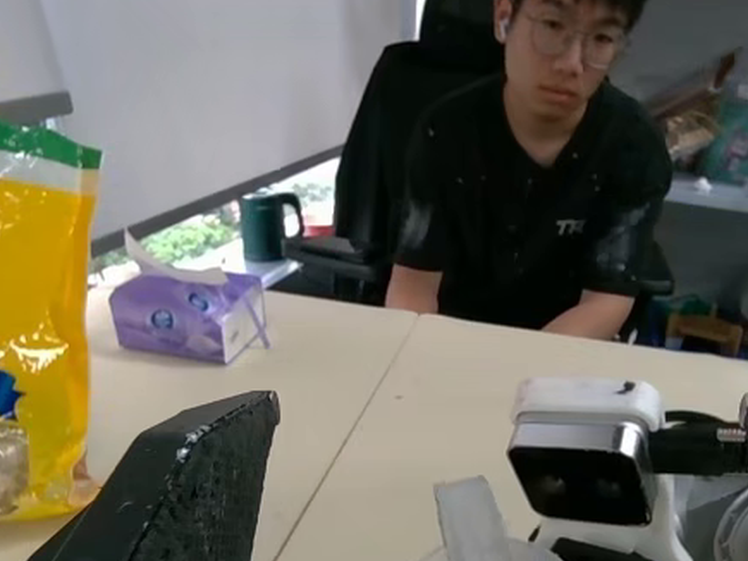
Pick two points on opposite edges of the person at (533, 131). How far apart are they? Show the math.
Actual size ≈ 36.2 cm
Endpoints: (423, 115), (668, 152)
Size in the image = sqrt((668 - 423)^2 + (152 - 115)^2) = 248 px
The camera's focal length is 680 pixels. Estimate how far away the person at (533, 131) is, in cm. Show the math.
Distance from the camera = focal length * actual size / size in the image = 680 * 36.2 / 248 = 99.3 cm
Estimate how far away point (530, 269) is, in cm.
101.6
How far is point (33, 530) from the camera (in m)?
0.437
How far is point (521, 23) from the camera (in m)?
0.873
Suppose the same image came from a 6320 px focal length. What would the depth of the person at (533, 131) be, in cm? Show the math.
Distance from the camera = focal length * actual size / size in the image = 6320 * 36.2 / 248 = 922.5 cm
